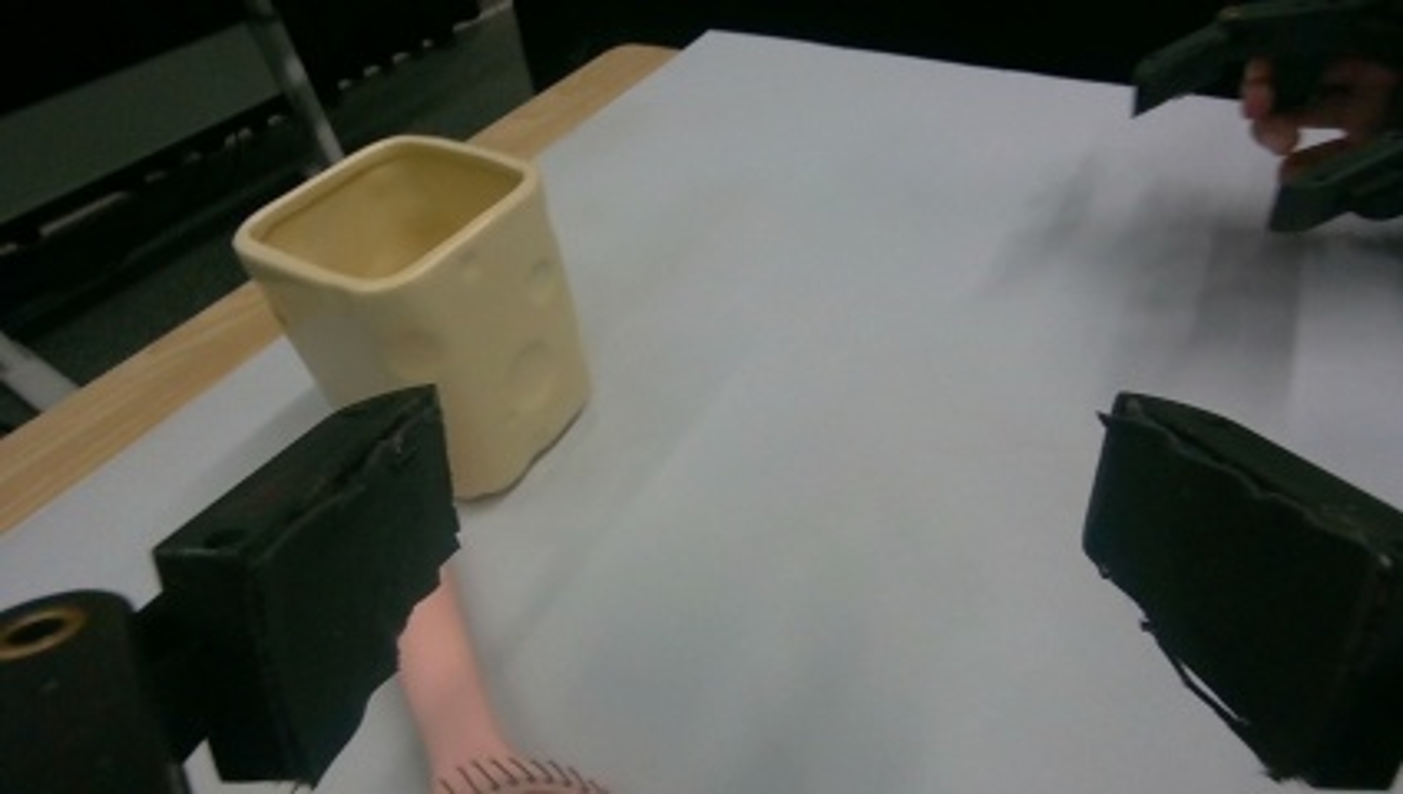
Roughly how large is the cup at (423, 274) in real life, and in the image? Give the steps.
Real span ≈ 13.2 cm
Edges: (352, 157), (535, 456)
Span in the image = √((535 - 352)² + (456 - 157)²) = 351 px
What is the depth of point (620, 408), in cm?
32.2
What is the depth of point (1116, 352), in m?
0.323
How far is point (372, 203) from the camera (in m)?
0.278
